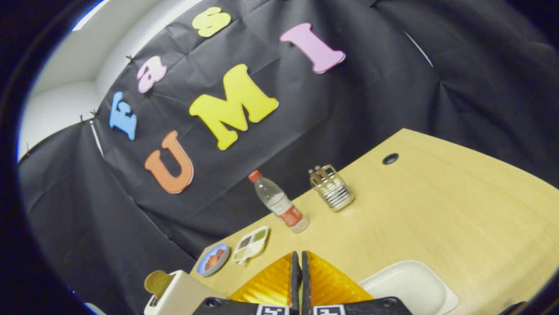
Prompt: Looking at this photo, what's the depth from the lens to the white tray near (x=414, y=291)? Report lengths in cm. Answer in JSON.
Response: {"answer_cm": 14.1}

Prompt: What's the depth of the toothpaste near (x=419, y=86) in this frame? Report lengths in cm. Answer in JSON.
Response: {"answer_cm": null}

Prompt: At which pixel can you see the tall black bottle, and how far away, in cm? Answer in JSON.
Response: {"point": null, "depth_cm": null}

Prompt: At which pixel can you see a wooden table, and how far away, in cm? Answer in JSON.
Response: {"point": [459, 206], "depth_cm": 21.1}

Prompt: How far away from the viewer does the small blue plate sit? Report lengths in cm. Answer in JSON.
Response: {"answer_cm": 66.8}

